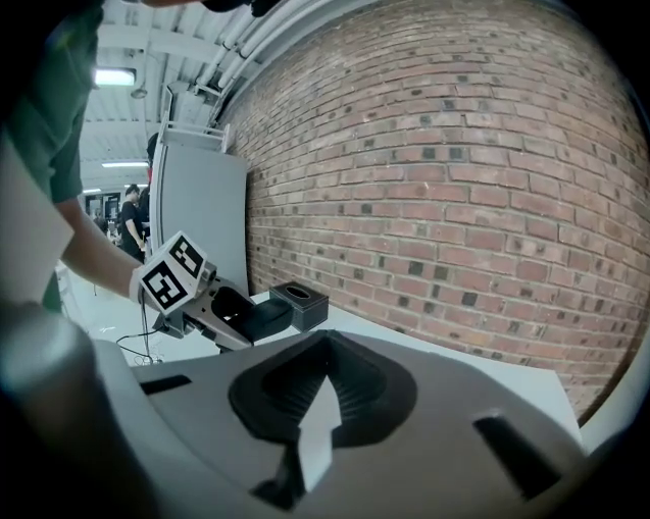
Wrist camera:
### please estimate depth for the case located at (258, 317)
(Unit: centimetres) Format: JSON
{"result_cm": 22.1}

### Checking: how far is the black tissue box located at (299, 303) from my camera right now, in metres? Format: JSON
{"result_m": 0.472}

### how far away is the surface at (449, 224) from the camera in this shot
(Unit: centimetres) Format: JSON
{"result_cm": 35.9}

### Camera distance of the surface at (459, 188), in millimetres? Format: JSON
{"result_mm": 321}

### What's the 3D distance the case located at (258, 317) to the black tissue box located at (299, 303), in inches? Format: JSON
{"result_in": 10.1}

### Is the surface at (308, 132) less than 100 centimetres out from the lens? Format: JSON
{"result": true}

